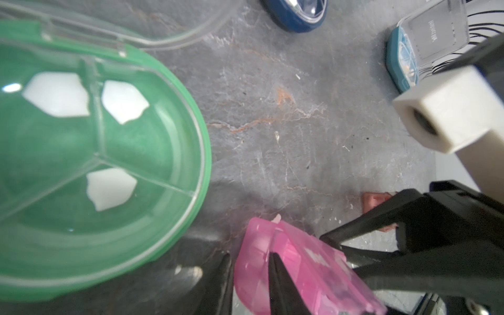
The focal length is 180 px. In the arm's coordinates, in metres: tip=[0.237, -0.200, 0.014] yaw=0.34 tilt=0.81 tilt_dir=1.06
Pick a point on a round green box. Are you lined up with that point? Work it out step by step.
Round green box: at (203, 163)
Where the gripper would land if lowered vertically: (250, 258)
Error right in the picture ≈ -0.030 m
Error up in the picture ≈ 0.048 m
Picture right, in the arm's axes = (cos(yaw), sin(yaw)) = (cos(0.34), sin(0.34)) = (0.943, 0.333)
Picture up, in the arm's axes = (-sin(yaw), cos(yaw)) = (-0.333, 0.943)
Move = error right × picture right + error up × picture up = -0.030 × (0.943, 0.333) + 0.048 × (-0.333, 0.943) = (-0.044, 0.035) m
New position = tip + move = (0.237, -0.200) + (-0.044, 0.035) = (0.193, -0.165) m
Length of the move = √((-0.044)² + 0.035²) = 0.056 m
Lined up (within 0.02 m)? 0.056 ≥ 0.02, so no
